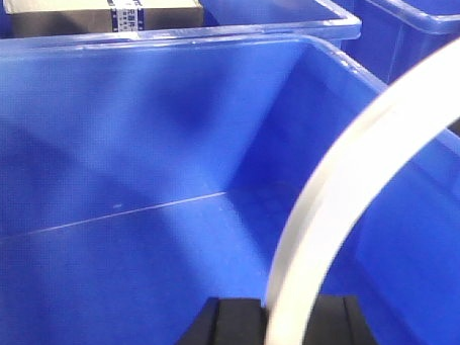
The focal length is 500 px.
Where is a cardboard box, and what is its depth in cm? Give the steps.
Location: (43, 5)
Edge pixels: (4, 7), (200, 3)
Size in pixels = √((200 − 4)² + (7 − 3)²) = 196 px
Physical size ≈ 24.2 cm
Depth = focal length × physical size ÷ size in pixels = 500 × 24.2 ÷ 196 = 61.7 cm
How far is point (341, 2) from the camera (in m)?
0.68
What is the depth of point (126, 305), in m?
0.40
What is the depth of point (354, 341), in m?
0.10
